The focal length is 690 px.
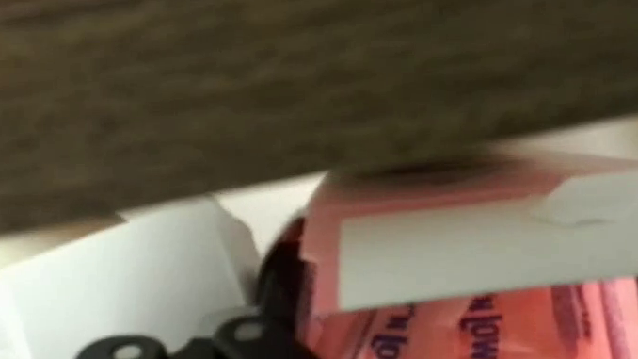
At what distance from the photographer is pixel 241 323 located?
0.391 ft

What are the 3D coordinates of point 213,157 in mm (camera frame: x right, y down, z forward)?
(-9, -2, 63)

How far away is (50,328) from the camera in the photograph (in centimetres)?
12.3

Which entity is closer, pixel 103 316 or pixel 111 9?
pixel 111 9

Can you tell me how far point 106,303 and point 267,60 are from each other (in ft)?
0.25

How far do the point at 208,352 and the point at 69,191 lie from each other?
0.07m

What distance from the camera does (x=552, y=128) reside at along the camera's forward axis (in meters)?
0.06

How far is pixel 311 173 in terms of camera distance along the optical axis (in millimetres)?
63

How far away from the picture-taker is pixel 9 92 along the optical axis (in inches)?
2.46

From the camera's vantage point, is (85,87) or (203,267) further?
(203,267)

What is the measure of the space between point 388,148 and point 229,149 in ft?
0.05

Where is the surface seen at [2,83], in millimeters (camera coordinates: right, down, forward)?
(-28, -8, 62)

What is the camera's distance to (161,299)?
12.7 centimetres

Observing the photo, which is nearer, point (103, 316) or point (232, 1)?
point (232, 1)

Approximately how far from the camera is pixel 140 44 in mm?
63

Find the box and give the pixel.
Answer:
(472, 249)

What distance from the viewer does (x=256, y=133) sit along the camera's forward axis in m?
0.06
